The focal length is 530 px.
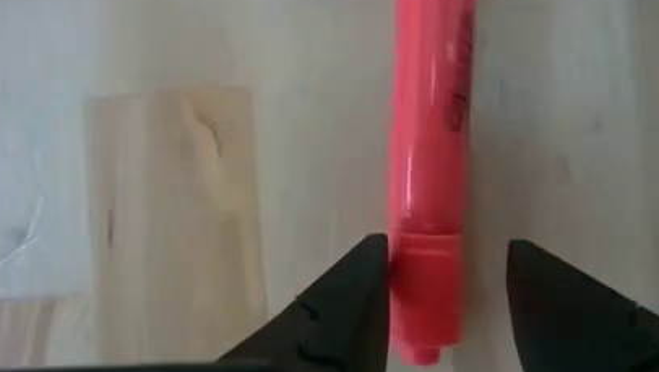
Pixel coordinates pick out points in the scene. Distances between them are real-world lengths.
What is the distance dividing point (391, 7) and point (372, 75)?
16mm

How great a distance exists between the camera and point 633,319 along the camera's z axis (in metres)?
0.066

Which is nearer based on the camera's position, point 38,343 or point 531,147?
point 531,147

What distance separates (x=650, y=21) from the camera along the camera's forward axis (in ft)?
0.345

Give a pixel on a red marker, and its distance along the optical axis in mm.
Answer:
[432,83], 102 mm

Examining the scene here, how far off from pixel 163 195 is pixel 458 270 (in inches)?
2.80

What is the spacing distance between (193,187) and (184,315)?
30 mm

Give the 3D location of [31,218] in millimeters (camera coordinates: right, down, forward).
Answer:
(-71, 8, 138)

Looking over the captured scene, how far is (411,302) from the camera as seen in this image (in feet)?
0.344

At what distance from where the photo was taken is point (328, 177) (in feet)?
0.399

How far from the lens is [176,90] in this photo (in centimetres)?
12.9

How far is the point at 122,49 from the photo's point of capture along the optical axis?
0.132 metres

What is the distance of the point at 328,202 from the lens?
122 mm

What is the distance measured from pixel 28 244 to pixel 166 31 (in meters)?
0.061

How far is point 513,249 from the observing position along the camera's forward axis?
0.097m

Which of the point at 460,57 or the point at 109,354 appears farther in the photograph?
the point at 109,354

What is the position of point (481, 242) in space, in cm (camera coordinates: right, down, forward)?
(3.4, 1.3, 11.5)

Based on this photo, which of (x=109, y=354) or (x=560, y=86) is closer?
(x=560, y=86)
